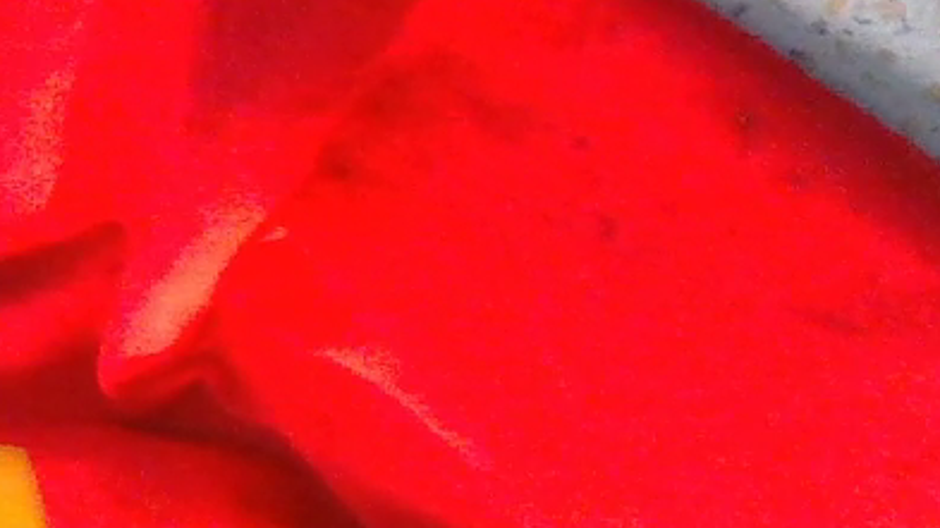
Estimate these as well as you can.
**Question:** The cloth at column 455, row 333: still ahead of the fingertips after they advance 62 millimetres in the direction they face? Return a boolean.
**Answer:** False

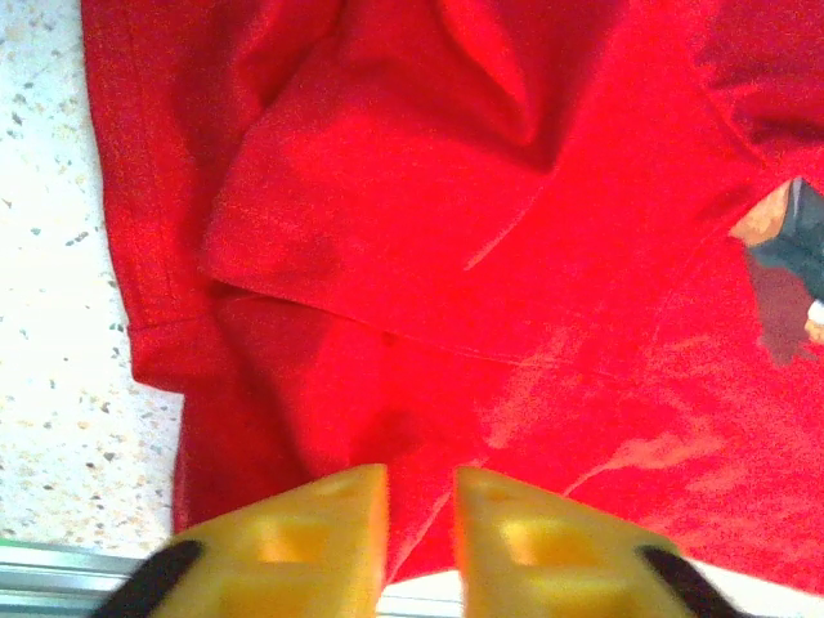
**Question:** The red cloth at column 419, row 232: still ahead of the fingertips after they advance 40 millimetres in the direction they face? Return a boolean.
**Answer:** True

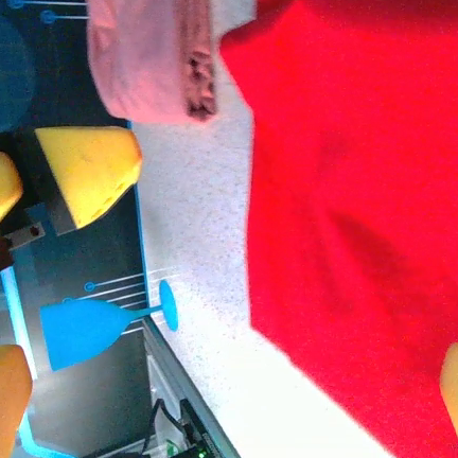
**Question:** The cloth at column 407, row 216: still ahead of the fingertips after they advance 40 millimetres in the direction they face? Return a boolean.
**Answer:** True

